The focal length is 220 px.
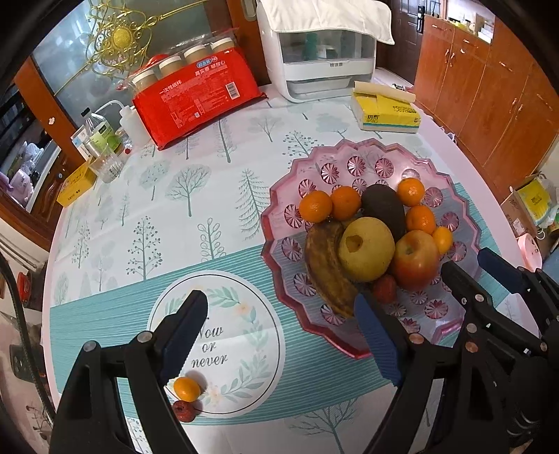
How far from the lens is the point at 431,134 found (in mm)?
358

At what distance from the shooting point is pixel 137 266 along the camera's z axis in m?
0.31

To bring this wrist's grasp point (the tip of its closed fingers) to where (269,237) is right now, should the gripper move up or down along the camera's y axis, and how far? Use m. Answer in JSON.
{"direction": "up", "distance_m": 0.034}

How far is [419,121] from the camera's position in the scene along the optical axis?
1.079ft

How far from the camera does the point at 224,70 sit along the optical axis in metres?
0.37

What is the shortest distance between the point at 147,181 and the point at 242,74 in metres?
0.33

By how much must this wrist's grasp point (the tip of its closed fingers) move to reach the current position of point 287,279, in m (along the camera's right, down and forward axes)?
(0.009, 0.006, 0.074)

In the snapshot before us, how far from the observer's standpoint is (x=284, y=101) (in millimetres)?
459

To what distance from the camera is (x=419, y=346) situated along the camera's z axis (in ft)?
0.21

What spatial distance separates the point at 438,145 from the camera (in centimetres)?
34.1

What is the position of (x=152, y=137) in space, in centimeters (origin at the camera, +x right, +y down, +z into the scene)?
(-29.6, -23.5, 40.4)

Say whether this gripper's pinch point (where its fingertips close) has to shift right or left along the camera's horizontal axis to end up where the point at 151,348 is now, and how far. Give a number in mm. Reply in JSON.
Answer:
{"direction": "left", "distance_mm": 50}

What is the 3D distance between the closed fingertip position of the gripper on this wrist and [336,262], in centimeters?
9.9

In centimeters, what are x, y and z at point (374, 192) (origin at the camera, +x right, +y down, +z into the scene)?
(12.0, -5.5, 24.5)

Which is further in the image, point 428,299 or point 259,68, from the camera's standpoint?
point 259,68

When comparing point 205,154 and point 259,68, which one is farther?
point 259,68

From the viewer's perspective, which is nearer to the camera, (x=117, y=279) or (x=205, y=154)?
(x=117, y=279)

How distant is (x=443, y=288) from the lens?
0.632 ft

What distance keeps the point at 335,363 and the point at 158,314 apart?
0.818ft

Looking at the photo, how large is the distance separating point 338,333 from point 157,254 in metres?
0.29

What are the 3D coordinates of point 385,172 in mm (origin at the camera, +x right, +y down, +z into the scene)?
(156, -94, 274)

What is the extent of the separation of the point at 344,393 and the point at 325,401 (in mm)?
24

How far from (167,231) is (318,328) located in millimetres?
282

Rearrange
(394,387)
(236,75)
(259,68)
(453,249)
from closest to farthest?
(394,387)
(453,249)
(236,75)
(259,68)

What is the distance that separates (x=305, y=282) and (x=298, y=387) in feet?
0.42

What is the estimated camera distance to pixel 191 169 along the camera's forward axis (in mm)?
387

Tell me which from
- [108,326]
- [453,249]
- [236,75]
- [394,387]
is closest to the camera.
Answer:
[394,387]
